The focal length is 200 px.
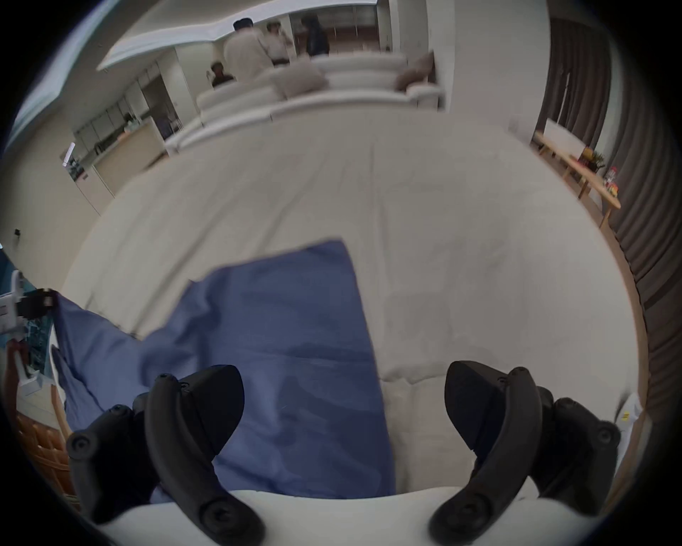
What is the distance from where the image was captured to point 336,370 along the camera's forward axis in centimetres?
12.5

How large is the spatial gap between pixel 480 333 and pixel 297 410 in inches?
5.61

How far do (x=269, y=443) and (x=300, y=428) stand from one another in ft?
0.09

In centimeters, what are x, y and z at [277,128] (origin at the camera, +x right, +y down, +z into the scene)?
(-17.1, -39.4, 44.3)

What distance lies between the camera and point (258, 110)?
4.459 ft

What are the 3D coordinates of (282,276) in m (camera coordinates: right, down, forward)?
(-0.050, 0.003, 0.171)

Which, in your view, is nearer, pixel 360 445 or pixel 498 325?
pixel 360 445

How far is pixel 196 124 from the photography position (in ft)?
5.00

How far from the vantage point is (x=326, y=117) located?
45.2 centimetres

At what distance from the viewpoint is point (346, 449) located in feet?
0.32

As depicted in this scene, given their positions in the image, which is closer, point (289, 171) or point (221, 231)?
point (221, 231)

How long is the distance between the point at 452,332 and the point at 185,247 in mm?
307

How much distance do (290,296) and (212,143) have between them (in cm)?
69.3

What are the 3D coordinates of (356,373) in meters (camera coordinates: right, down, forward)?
(0.010, 0.067, 0.124)

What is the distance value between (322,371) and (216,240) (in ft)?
0.63

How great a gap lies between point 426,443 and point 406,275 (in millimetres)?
129

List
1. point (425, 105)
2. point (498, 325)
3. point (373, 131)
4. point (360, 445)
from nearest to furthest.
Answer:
1. point (360, 445)
2. point (498, 325)
3. point (373, 131)
4. point (425, 105)

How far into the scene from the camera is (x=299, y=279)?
0.17 metres

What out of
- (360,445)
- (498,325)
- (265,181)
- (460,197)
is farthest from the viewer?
(265,181)

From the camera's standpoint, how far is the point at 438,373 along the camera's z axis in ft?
0.39

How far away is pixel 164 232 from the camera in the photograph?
24.3 cm

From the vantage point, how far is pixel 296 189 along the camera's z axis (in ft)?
0.80

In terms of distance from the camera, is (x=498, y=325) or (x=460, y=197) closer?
(x=498, y=325)
